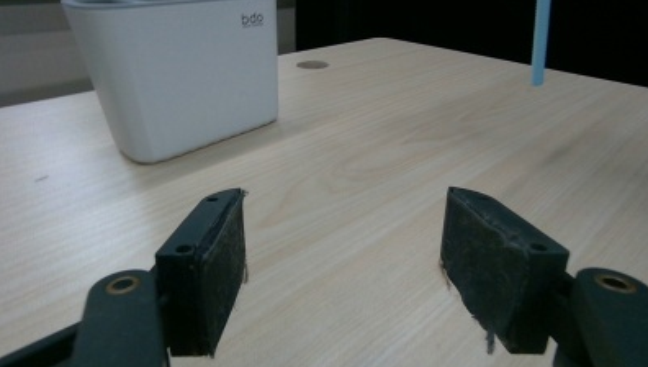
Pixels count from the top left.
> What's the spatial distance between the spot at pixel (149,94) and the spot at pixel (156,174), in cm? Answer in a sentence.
Taking depth into account, the spot at pixel (149,94) and the spot at pixel (156,174) are 5.8 centimeters apart.
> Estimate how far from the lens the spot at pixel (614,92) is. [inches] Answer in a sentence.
The spot at pixel (614,92) has a depth from the camera of 17.0 inches.
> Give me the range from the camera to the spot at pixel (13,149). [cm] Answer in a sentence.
Looking through the camera, the spot at pixel (13,149) is about 29.2 centimeters away.
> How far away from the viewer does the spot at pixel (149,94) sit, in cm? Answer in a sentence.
The estimated depth of the spot at pixel (149,94) from the camera is 24.4 centimeters.
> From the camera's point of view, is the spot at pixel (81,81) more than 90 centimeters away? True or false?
True.
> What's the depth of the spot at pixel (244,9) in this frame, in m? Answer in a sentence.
Looking through the camera, the spot at pixel (244,9) is about 0.269 meters away.
